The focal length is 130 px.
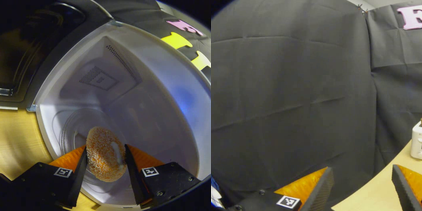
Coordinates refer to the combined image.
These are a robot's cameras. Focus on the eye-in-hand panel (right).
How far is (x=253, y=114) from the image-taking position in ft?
1.856

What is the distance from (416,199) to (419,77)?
0.969 m

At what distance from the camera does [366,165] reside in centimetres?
85.8

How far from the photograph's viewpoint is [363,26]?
0.949m

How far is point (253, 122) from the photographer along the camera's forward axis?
0.563 m

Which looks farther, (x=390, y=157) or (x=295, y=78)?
(x=390, y=157)

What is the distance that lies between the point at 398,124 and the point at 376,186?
2.296 ft

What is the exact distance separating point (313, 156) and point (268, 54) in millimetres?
664

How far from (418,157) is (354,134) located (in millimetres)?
463

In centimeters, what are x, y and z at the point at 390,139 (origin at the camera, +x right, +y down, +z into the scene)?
(62.2, 34.0, 92.6)

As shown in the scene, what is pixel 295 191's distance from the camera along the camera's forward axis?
0.288 ft

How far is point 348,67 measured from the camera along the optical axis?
2.740 feet

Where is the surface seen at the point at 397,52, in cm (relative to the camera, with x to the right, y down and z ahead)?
(59.5, -50.3, 79.5)

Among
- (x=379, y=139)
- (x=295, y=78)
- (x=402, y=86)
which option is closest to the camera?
(x=295, y=78)

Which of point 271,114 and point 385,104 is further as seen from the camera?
point 385,104

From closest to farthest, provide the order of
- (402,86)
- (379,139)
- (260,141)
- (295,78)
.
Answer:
(260,141) < (295,78) < (402,86) < (379,139)

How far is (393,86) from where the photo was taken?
85.5 cm

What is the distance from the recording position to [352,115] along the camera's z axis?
0.826 meters

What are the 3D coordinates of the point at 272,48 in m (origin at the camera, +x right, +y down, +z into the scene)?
(-0.266, -0.340, 0.609)

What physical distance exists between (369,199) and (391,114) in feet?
2.618

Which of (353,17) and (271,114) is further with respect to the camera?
(353,17)

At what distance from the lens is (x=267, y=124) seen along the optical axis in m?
0.593

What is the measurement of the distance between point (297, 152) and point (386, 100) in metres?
0.791
